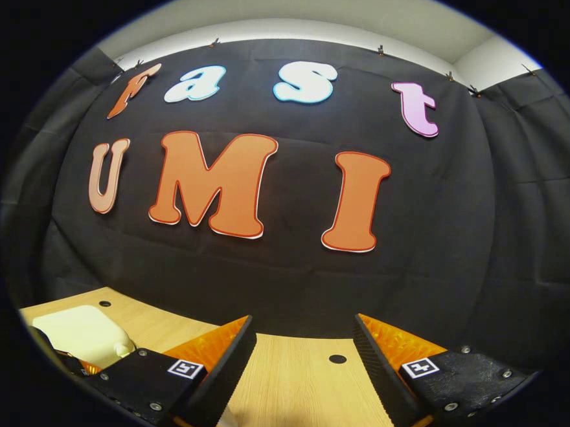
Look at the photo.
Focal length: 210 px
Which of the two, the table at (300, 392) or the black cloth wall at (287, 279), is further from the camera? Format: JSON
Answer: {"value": "black cloth wall"}
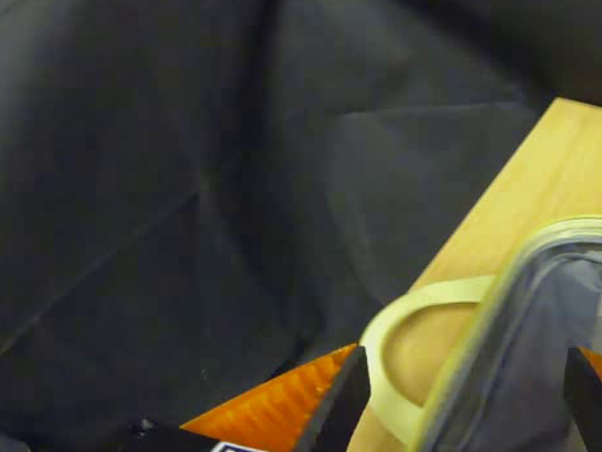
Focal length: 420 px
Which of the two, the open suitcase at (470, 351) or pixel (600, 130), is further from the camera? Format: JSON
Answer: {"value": "pixel (600, 130)"}
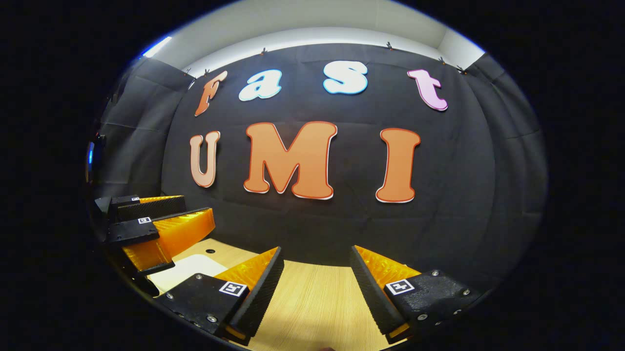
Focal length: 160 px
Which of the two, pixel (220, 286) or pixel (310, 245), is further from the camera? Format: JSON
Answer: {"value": "pixel (310, 245)"}
